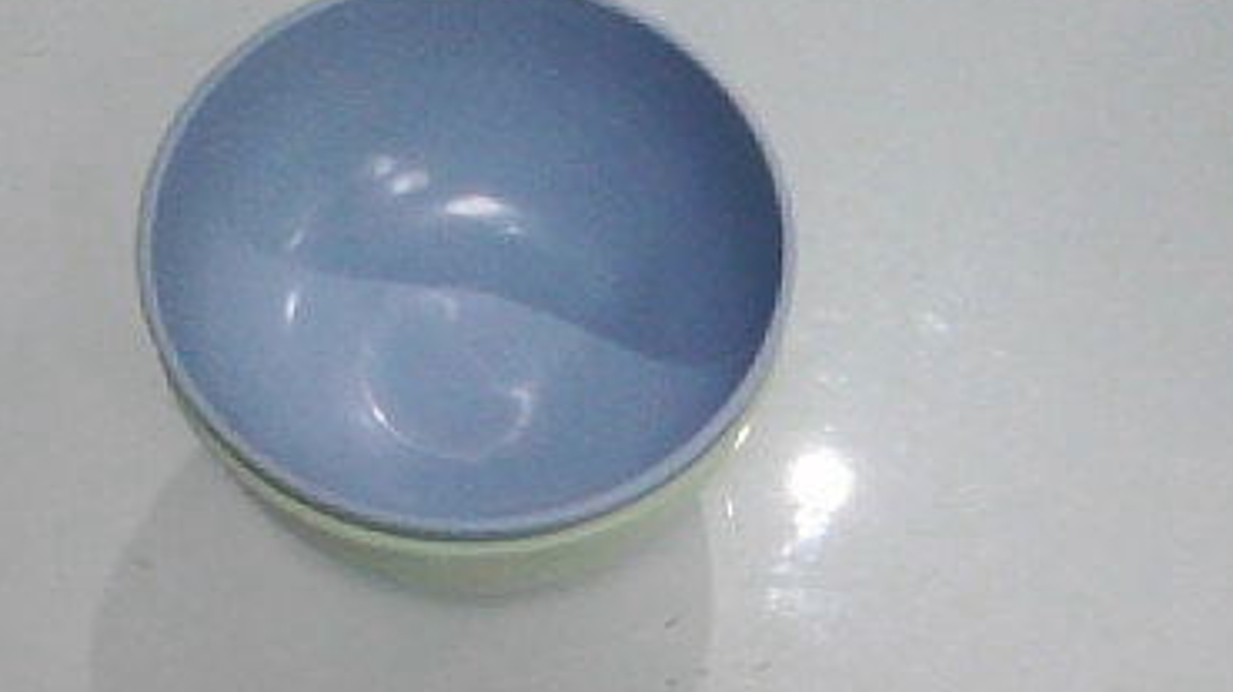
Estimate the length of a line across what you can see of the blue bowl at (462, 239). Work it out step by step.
Physical size ≈ 13.4 cm
Opposite edges: (142, 259), (786, 259)
Size in the image = 786 − 142 = 644 px
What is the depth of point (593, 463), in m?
0.372
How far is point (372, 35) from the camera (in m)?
0.366
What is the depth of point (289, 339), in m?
0.382
